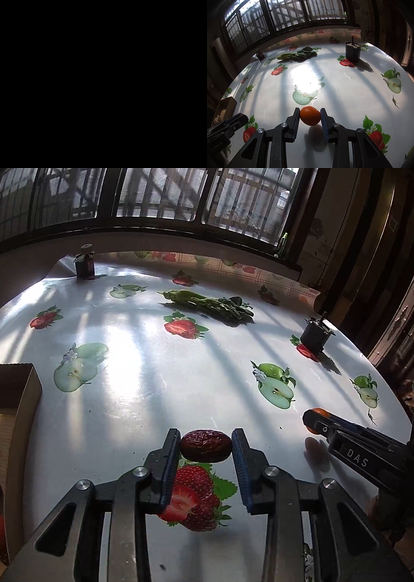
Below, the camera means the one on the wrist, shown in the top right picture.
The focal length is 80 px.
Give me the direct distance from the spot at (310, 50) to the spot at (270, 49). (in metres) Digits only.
0.42
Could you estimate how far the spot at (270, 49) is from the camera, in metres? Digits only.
0.54
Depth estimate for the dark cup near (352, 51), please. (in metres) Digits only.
0.22
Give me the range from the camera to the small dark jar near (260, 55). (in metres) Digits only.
0.50
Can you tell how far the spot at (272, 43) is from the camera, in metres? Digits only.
1.03
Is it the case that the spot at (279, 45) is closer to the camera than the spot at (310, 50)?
Nope.
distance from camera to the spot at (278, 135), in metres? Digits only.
0.06
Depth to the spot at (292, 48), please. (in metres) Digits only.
0.47
